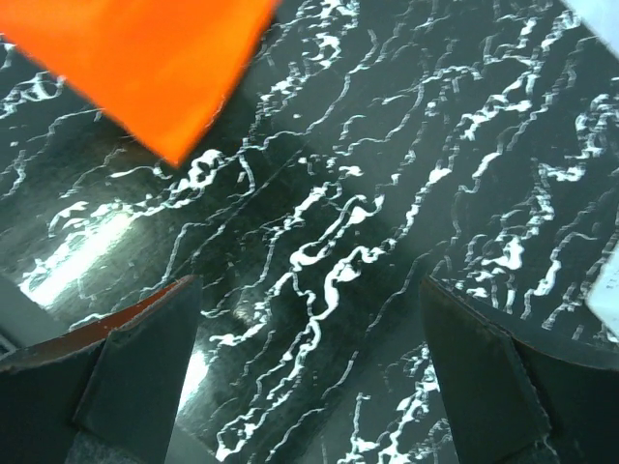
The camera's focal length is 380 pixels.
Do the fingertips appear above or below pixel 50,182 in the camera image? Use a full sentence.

In the camera image, the fingertips are below pixel 50,182.

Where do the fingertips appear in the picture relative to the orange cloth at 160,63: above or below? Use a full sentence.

The fingertips appear below the orange cloth at 160,63 in the picture.

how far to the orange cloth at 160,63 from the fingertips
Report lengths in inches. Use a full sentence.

Distance from the claw tips to the orange cloth at 160,63 is estimated at 10.4in.

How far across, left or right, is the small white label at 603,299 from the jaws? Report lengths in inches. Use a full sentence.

The lateral shift required before the jaws line up with the small white label at 603,299 is 13.4in to the right.

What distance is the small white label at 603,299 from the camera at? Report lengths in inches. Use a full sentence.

Relative to the camera, the small white label at 603,299 sits at a depth of 17.2in.

